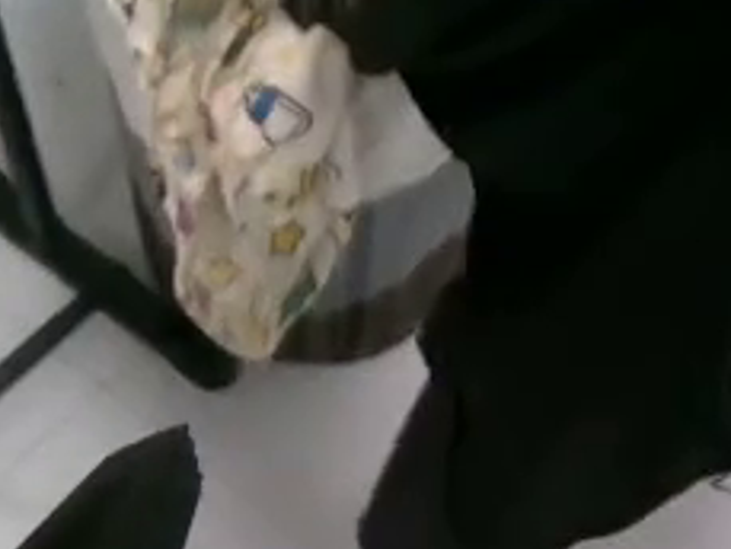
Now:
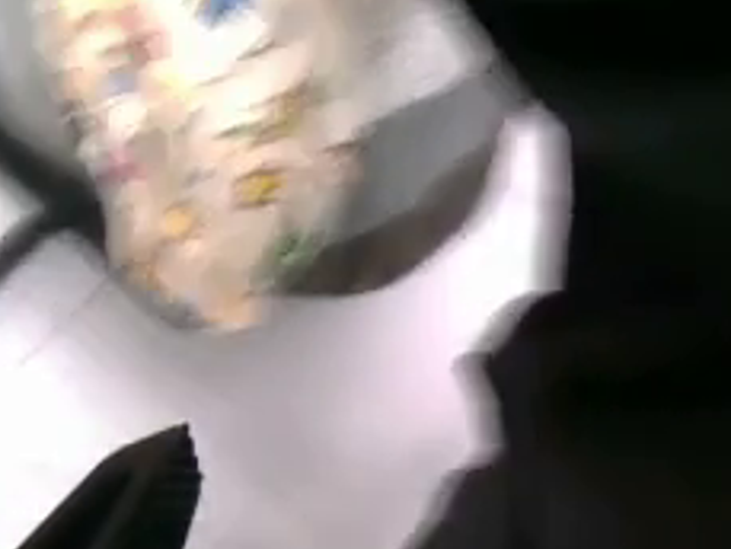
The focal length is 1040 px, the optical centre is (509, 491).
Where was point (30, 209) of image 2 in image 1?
[73, 294]
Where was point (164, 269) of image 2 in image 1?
[213, 308]
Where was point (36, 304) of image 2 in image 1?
[80, 372]
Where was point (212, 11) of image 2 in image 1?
[260, 108]
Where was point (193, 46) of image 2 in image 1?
[247, 131]
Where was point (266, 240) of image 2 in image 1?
[293, 280]
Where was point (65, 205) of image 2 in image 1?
[109, 289]
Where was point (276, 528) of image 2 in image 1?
out of view
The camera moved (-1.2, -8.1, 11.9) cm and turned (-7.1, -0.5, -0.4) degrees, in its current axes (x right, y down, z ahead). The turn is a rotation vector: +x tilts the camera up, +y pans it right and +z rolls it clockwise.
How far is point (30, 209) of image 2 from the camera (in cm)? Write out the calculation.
Match in image 1: (73, 294)
Lens distortion: small
With the camera's turn undone = (73, 294) rotated by (7.1, 0.5, 0.4) degrees = (72, 154)
Parallax in y = 154 - 209 = -55 px
Pixels from centre = 154 - 491 = -337 px
Depth = (focal length * move down - pixels from centre * move ahead) / parallax = (1040 * (-8.1) - (-337) * 11.9) / (-55) = (-8424 - (-4010.3)) / (-55) = -4413.7 / (-55) = 80.2 cm
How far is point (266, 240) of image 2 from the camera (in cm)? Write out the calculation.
Match in image 1: (293, 280)
Lens distortion: small
With the camera's turn undone = (293, 280) rotated by (7.1, 0.5, 0.4) degrees = (297, 141)
Parallax in y = 141 - 240 = -99 px
Pixels from centre = 141 - 491 = -350 px
Depth = (focal length * move down - pixels from centre * move ahead) / parallax = (1040 * (-8.1) - (-350) * 11.9) / (-99) = (-8424 - (-4165)) / (-99) = -4259 / (-99) = 43.0 cm
